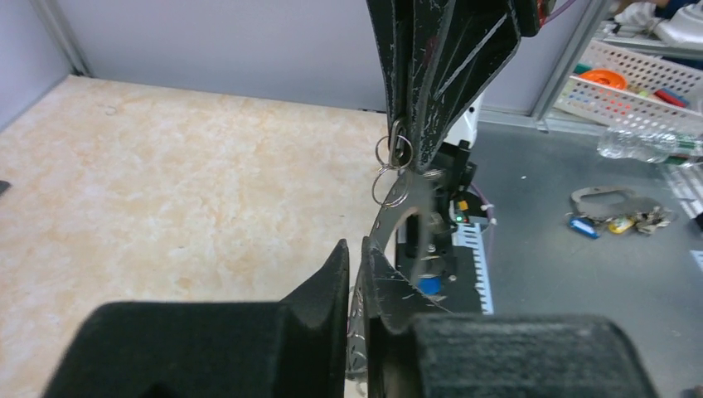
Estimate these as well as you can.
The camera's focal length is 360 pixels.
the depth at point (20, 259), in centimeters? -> 47.0
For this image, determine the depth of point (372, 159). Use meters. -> 0.653
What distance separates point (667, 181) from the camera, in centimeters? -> 67.2
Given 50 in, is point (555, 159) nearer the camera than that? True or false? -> True
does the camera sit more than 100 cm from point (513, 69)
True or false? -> False
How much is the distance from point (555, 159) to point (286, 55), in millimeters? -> 576
